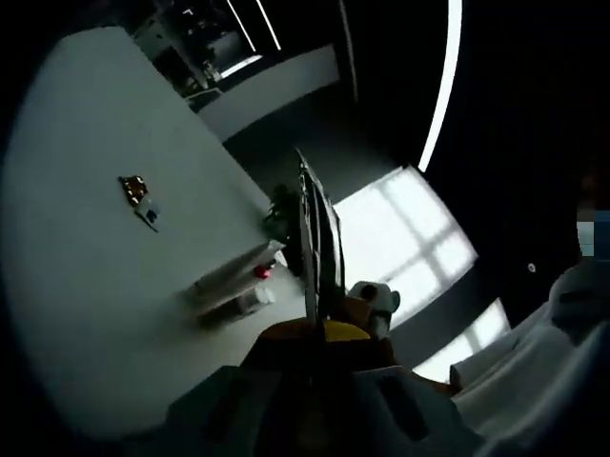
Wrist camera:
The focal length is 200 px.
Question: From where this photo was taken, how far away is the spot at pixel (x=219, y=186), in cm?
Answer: 74.6 cm

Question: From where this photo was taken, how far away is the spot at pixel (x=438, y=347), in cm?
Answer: 182.6 cm

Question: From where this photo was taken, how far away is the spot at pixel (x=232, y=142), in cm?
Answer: 298.1 cm

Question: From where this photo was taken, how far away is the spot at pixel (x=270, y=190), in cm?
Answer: 288.4 cm

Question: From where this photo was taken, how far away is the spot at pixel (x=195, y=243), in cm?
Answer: 39.7 cm

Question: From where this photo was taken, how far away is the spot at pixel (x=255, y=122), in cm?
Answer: 288.7 cm

